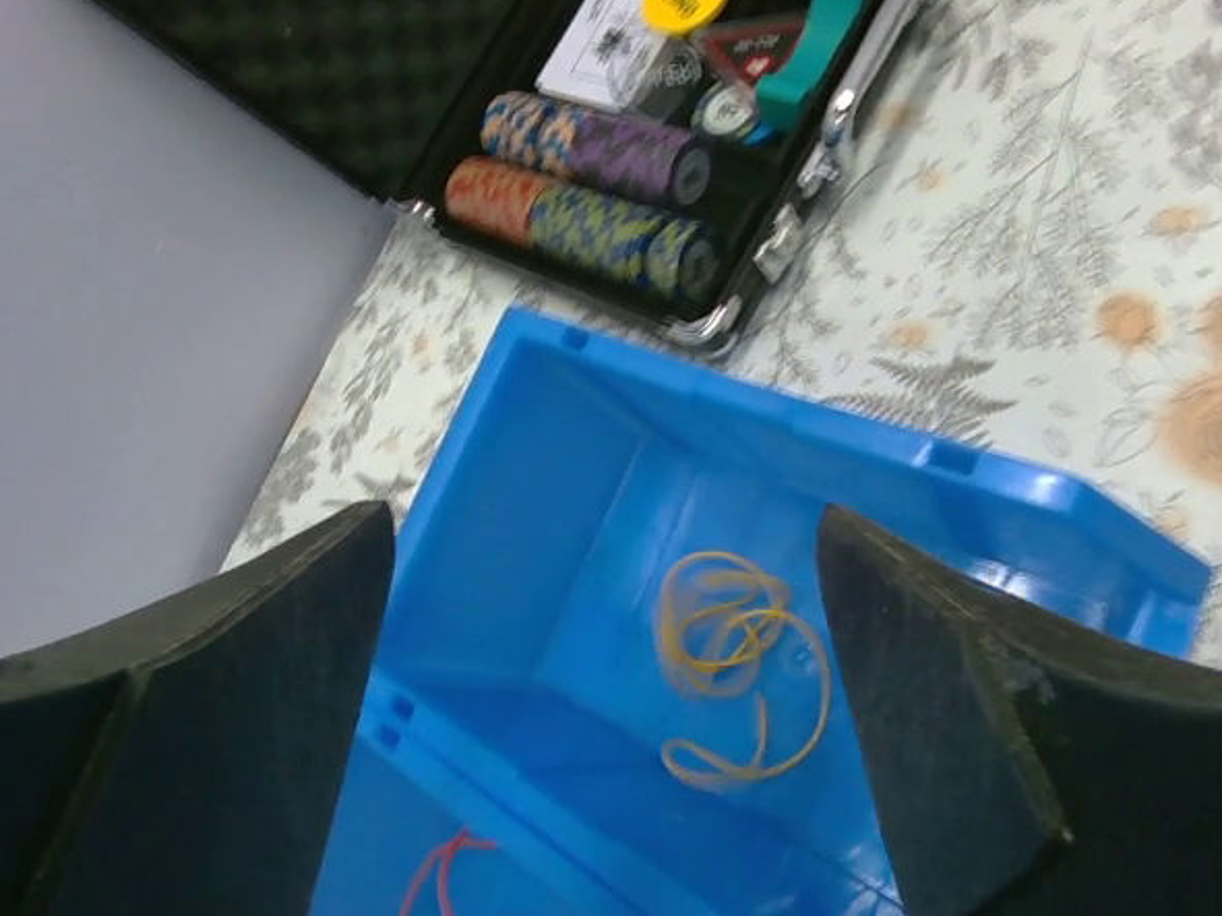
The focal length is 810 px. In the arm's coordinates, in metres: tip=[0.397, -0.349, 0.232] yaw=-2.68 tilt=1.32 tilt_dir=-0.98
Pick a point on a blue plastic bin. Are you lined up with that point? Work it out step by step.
Blue plastic bin: at (598, 460)
Spot straight below the gripper: (848, 660)
Gap right in the picture ≈ -0.094 m
Gap up in the picture ≈ 0.088 m
Picture right, in the arm's axes = (cos(yaw), sin(yaw)) = (cos(-2.68), sin(-2.68)) = (-0.895, -0.445)
Picture up, in the arm's axes = (-sin(yaw), cos(yaw)) = (0.445, -0.895)
Move = gap right × picture right + gap up × picture up = -0.094 × (-0.895, -0.445) + 0.088 × (0.445, -0.895) = (0.123, -0.037) m
Target = tip + move = (0.397, -0.349) + (0.123, -0.037) = (0.520, -0.386) m
Distance to move = √(0.123² + (-0.037)²) = 0.128 m
Lined up (within 0.02 m)? 0.128 ≥ 0.02, so no
